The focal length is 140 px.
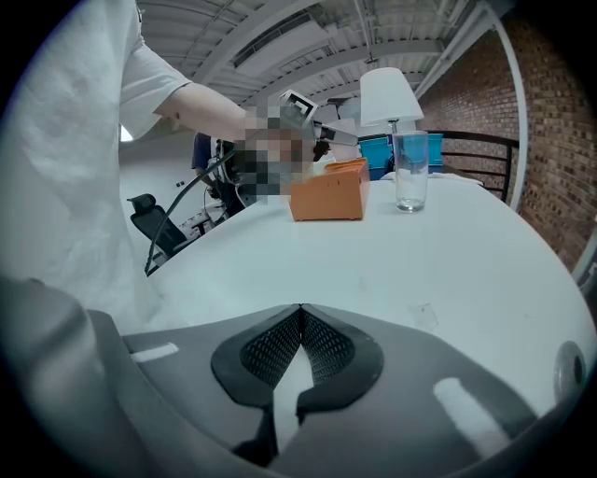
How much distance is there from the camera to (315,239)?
8.68 inches

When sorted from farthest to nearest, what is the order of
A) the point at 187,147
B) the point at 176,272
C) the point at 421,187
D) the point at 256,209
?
the point at 187,147
the point at 256,209
the point at 176,272
the point at 421,187

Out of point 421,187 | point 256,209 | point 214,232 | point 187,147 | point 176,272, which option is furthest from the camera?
point 187,147

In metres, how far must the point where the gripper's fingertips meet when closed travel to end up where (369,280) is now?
0.081

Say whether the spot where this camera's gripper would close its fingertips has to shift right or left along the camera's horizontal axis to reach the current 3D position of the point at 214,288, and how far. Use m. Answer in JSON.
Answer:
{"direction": "left", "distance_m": 0.119}

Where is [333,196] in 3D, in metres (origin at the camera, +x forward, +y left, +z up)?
(0.233, -0.057, 0.069)

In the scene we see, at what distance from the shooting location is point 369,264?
0.146m

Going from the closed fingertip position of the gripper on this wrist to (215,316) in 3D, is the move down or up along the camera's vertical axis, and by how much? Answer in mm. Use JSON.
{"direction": "down", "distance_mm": 40}

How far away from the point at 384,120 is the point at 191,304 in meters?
0.631

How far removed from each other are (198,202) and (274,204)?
358.1 centimetres

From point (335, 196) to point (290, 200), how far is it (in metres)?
0.093

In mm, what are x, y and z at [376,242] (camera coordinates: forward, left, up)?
(174, -101, -7)

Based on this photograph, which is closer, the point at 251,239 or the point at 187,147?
the point at 251,239

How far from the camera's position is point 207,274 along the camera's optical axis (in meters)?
0.218

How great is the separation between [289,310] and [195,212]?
3889 millimetres

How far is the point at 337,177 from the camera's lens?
0.213 m

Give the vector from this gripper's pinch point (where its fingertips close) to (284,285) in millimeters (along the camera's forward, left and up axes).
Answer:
(51, 12, -3)

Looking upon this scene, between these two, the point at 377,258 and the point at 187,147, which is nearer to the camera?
the point at 377,258

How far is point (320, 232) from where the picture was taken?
23.3cm

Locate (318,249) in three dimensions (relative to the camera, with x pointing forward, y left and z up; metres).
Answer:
(0.196, -0.026, -0.018)

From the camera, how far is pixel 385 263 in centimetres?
14.0

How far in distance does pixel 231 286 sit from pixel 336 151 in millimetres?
362

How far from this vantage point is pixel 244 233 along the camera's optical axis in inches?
12.88

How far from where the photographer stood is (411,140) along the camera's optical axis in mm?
152

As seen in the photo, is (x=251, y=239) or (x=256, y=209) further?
(x=256, y=209)

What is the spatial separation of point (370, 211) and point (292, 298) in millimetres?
211

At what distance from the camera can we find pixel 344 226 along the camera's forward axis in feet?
0.756
